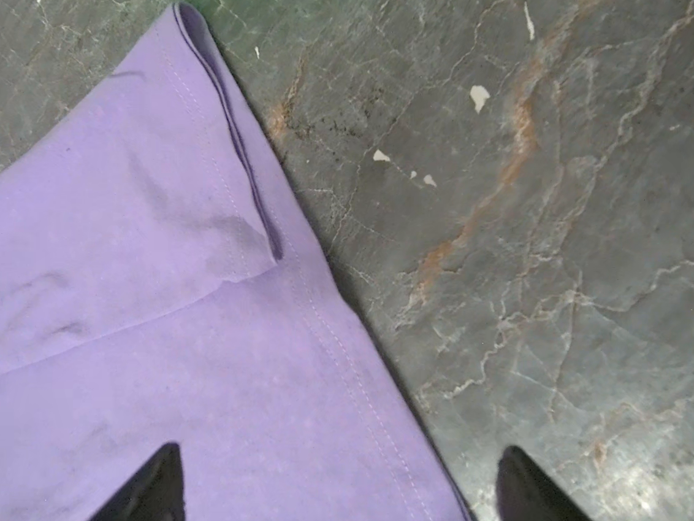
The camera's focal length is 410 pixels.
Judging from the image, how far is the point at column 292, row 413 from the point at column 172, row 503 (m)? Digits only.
0.120

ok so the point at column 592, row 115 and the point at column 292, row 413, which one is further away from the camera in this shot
point at column 292, row 413

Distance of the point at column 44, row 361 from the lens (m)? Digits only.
0.248

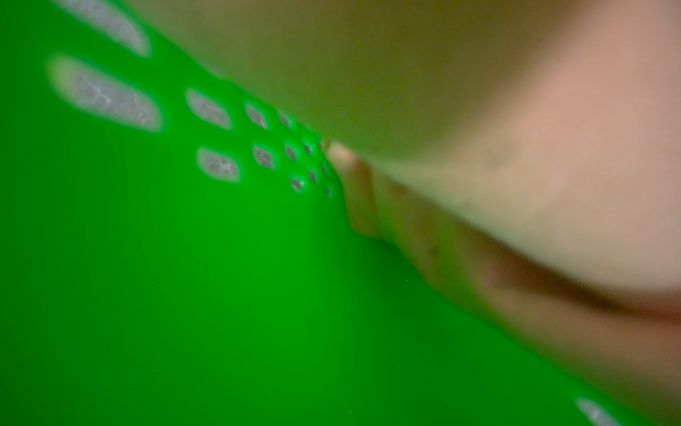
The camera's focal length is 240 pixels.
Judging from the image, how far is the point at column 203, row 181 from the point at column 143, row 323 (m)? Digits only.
0.020

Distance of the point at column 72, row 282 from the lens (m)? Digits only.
0.027

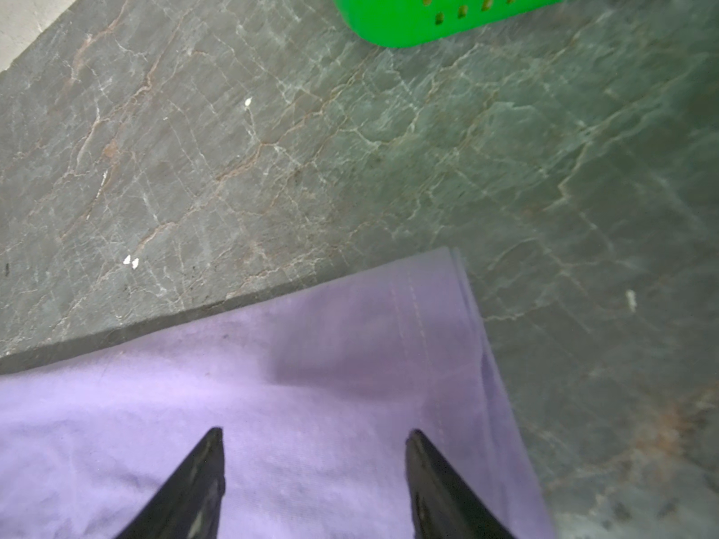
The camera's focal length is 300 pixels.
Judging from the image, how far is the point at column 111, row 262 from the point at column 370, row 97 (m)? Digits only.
0.172

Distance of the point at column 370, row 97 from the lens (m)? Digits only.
0.136

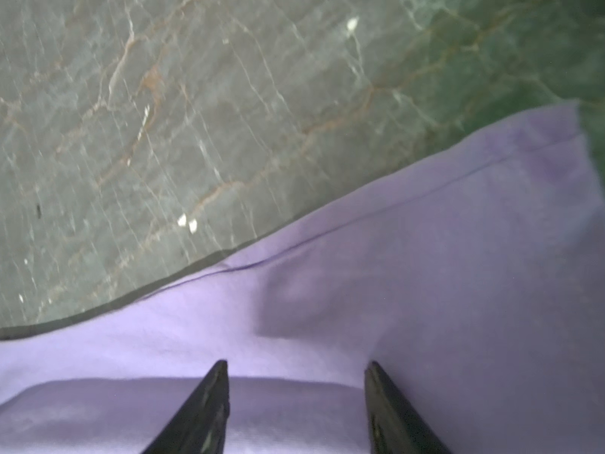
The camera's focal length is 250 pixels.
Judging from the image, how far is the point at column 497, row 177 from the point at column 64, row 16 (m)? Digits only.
0.252

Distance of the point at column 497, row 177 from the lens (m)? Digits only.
0.083

